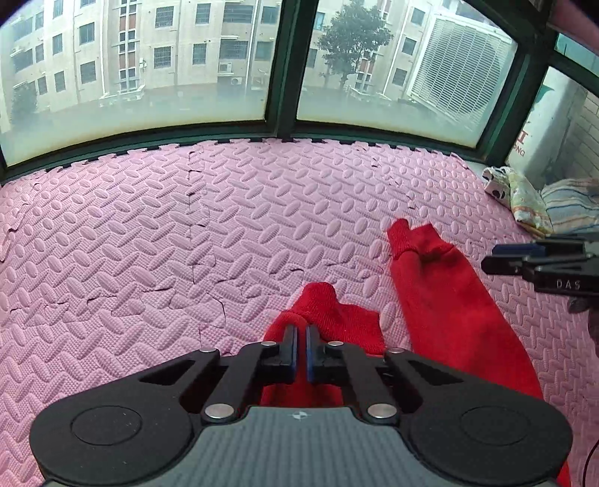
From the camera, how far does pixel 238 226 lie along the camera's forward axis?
11.39 inches

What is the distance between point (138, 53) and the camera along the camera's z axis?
0.290 metres

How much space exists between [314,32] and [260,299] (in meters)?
0.443

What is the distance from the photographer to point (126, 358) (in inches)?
6.95

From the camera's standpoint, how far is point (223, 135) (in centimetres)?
43.0

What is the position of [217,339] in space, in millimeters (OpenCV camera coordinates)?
(-65, 59, 205)

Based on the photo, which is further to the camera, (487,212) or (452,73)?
(452,73)

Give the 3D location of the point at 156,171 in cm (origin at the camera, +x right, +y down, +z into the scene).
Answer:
(-20.0, -12.8, 33.3)

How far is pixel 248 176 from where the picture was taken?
0.353 meters

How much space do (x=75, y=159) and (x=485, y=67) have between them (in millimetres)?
917

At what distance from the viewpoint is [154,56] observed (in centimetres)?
30.6

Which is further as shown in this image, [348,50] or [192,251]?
[348,50]

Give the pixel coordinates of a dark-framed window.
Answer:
(285,75)

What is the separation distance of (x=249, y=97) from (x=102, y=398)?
19.63 inches

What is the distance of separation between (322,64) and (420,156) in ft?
0.904

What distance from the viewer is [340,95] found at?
0.467 meters

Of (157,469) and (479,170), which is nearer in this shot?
(157,469)

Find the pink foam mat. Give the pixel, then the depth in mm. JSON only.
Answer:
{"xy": [187, 232], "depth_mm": 273}

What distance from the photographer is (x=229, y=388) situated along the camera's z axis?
0.070 metres
